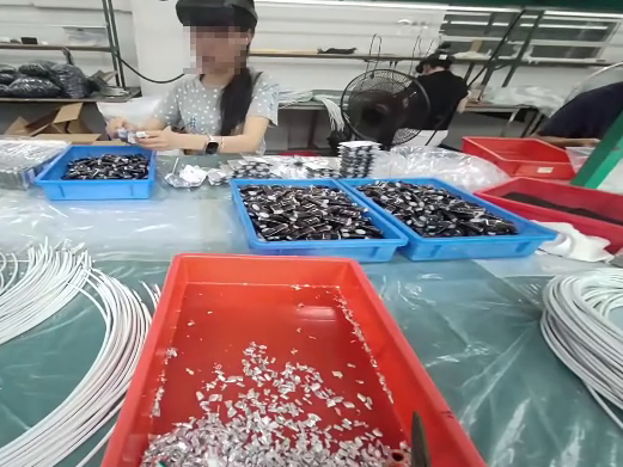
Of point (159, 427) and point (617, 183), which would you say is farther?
point (617, 183)

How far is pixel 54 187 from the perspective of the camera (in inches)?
28.18

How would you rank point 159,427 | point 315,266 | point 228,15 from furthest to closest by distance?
point 228,15, point 315,266, point 159,427

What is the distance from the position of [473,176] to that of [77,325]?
0.874 metres

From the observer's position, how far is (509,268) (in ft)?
2.295

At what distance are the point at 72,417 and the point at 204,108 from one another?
1124 millimetres

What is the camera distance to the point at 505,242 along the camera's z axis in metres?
0.708

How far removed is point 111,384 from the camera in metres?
0.308

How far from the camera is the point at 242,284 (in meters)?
0.519

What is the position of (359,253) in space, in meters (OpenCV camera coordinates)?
(0.070, 0.044, 0.614)

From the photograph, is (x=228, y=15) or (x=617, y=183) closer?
(x=228, y=15)

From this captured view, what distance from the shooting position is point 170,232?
2.128ft

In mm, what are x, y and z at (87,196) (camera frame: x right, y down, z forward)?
(-487, -111, 742)

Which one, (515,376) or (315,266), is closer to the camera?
(515,376)

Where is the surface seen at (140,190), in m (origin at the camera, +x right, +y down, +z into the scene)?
(-0.379, -0.127, 0.781)

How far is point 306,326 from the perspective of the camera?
0.446 metres

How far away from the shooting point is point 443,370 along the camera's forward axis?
0.417 metres

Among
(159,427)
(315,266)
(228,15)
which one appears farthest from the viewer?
(228,15)

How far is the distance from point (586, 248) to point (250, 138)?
0.832 meters

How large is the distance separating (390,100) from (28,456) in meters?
1.803

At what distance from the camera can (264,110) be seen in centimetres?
113.2

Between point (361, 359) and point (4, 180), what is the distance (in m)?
0.875

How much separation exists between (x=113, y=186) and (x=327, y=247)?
1.698 ft
